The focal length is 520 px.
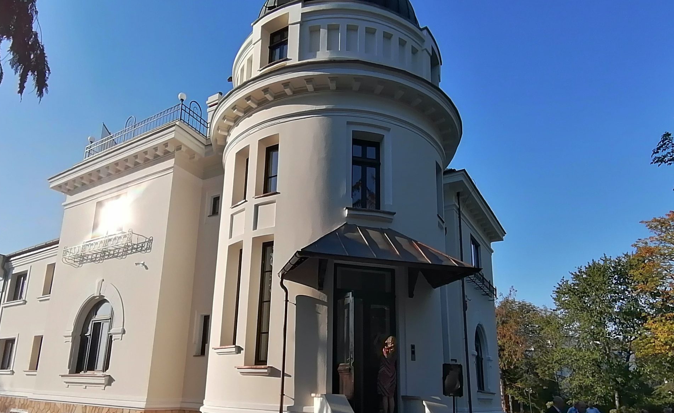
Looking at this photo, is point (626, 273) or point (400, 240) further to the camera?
point (626, 273)

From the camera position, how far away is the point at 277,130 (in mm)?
12578

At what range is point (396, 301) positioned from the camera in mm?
11520

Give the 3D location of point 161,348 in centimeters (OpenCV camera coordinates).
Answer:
(-513, 412, 1480)

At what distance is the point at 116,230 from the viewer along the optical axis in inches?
684

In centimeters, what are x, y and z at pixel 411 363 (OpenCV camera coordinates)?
(156, 335, 1127)

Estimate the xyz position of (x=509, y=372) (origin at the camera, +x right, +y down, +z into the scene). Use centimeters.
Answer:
(1362, 1318, 4240)

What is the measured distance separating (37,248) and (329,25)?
53.9 ft

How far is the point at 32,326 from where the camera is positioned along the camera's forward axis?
2029 centimetres

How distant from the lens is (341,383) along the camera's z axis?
10659mm

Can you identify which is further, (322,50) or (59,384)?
(59,384)

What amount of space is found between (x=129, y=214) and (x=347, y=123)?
8989 millimetres

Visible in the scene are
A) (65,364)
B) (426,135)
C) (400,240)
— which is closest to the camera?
(400,240)

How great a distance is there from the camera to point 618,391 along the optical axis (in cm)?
3556

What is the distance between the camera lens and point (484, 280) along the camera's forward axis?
63.8ft

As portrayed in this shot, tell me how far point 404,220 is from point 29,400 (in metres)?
15.2

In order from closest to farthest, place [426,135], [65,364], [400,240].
[400,240]
[426,135]
[65,364]

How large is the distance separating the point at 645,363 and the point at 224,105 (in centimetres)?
2984

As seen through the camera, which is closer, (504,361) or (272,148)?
(272,148)

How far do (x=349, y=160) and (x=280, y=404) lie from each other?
18.0 ft

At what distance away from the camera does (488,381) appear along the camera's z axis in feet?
65.3

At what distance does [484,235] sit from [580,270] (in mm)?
20779

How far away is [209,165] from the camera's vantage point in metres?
17.1
